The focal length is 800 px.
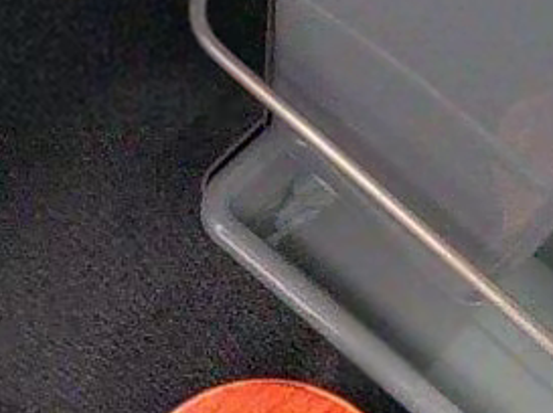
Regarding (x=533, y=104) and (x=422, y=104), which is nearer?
(x=533, y=104)

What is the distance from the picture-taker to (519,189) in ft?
0.461

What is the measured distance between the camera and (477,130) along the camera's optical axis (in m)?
0.136

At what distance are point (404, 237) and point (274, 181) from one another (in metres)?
0.036

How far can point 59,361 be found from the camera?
0.200m

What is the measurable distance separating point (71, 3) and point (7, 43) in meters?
0.023

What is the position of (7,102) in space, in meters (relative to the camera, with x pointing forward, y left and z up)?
(0.228, 0.079, 0.030)

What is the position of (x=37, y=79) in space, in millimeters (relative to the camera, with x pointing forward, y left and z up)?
(231, 71, 37)

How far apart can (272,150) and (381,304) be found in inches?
1.87

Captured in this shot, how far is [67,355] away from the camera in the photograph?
20.0 centimetres

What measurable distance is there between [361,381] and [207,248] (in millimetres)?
53

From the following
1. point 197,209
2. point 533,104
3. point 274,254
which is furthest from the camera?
point 197,209

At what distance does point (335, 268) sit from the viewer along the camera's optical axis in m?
0.197

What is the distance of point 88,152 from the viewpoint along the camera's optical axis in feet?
0.730

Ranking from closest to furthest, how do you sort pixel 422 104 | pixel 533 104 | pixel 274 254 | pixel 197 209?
pixel 533 104, pixel 422 104, pixel 274 254, pixel 197 209

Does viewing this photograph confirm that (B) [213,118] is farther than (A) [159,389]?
Yes

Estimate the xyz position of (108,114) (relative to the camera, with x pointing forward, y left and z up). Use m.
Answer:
(0.227, 0.049, 0.026)

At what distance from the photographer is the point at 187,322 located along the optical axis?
0.205m

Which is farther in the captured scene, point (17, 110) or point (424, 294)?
point (17, 110)

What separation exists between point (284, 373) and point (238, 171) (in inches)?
2.06

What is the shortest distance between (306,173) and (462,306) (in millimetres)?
51

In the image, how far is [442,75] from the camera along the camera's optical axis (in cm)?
13.3

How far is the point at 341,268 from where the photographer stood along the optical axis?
7.76 inches
